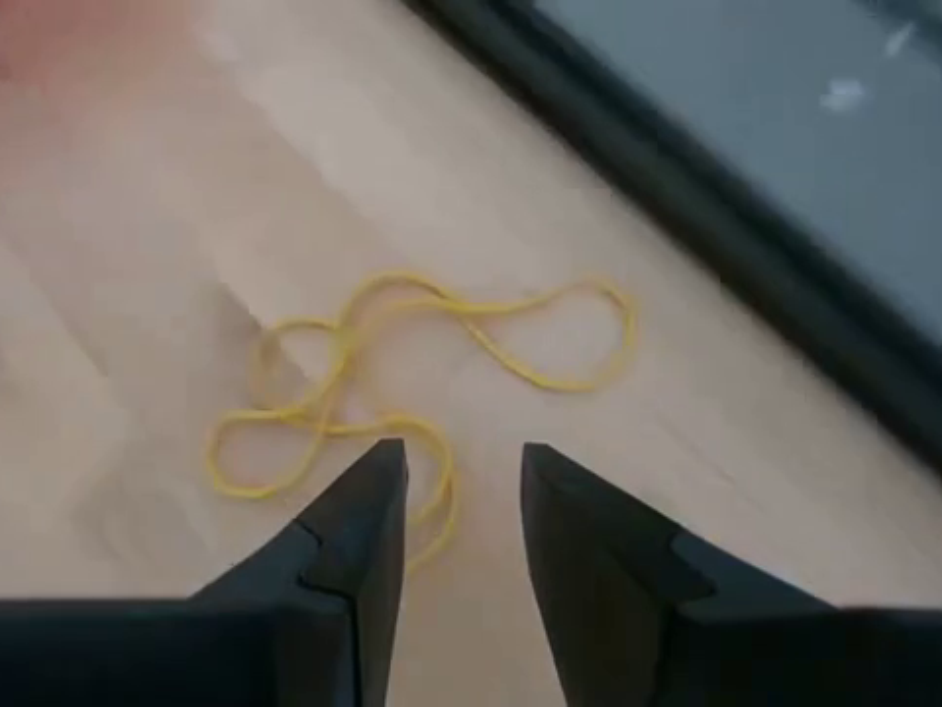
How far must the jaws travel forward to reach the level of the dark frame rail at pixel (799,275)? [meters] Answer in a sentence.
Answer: Measured along the approach axis, the fingertips are short of the dark frame rail at pixel (799,275) by 0.081 m.
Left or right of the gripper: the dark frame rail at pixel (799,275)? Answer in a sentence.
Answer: Horizontally, the dark frame rail at pixel (799,275) is offset from the gripper to the right.
